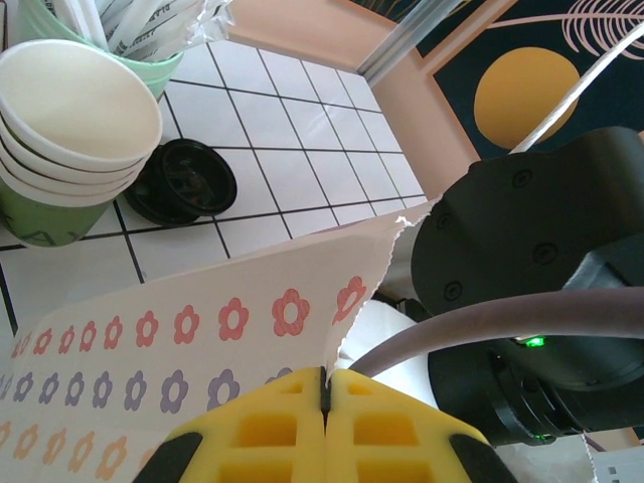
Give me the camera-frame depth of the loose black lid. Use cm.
41 cm
